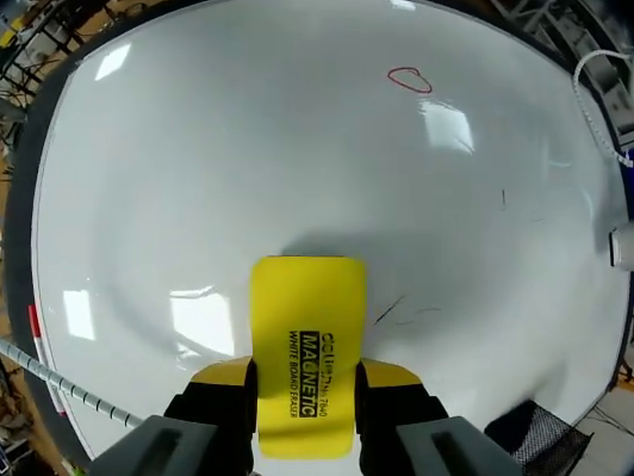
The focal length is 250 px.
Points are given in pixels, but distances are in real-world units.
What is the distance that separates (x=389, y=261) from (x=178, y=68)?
0.739 ft

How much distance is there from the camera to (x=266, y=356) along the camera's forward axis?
9.1 cm

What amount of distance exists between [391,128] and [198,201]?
134 mm

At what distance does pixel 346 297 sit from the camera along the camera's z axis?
0.097m

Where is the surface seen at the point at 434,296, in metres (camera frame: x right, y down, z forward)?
(0.076, 0.036, 0.146)

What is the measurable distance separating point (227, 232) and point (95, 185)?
13.3 cm

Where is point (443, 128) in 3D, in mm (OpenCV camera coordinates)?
(93, -81, 154)

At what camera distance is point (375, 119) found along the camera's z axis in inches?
6.01

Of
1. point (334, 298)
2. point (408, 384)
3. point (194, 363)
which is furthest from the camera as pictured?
point (194, 363)

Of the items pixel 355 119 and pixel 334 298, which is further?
pixel 355 119

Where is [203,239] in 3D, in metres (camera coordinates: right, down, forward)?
(-0.070, 0.000, 0.143)

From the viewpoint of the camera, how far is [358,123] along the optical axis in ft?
0.499

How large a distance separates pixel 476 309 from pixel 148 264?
22.8 centimetres

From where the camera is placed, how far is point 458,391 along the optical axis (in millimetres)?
141

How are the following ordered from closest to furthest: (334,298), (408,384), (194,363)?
(408,384) → (334,298) → (194,363)

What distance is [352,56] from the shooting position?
15.7 cm

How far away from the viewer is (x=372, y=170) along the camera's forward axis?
15.0 cm

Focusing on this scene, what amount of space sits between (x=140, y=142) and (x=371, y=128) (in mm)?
169

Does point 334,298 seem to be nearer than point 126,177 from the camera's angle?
Yes

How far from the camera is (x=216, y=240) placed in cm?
14.3

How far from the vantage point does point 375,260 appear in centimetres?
14.6

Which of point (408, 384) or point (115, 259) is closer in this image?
point (408, 384)

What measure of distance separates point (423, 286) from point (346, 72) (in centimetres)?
15.9
